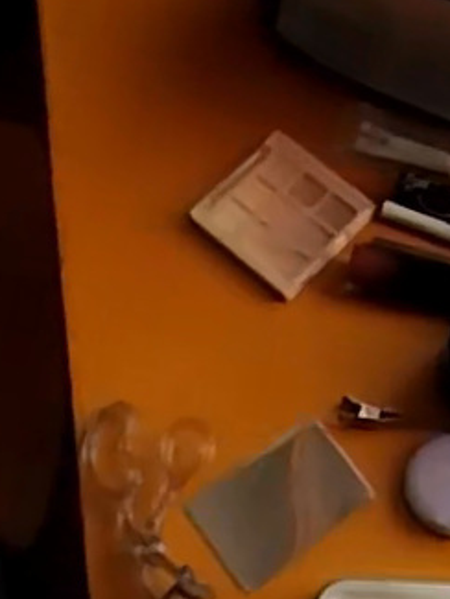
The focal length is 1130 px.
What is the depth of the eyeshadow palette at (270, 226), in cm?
59.9
